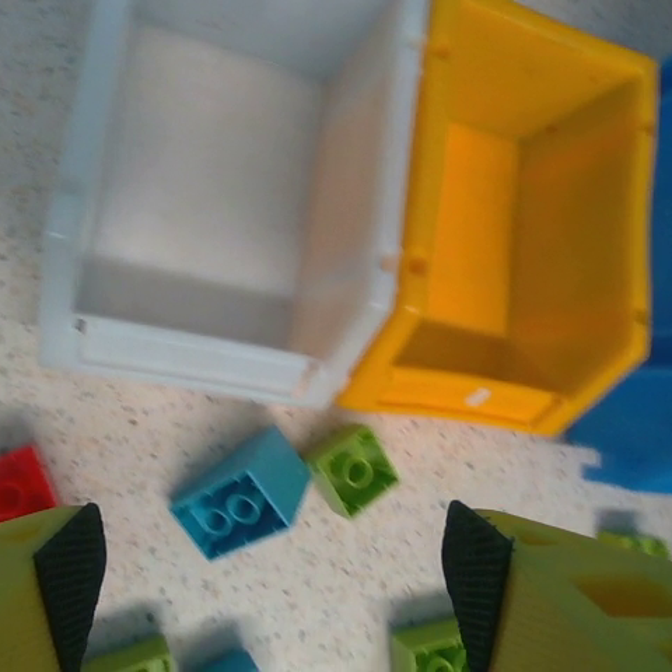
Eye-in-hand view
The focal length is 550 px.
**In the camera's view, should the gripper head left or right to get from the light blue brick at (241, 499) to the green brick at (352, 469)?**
right

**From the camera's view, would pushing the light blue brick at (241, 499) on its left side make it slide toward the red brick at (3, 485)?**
no

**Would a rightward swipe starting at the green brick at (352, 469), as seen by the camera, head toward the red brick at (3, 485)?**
no

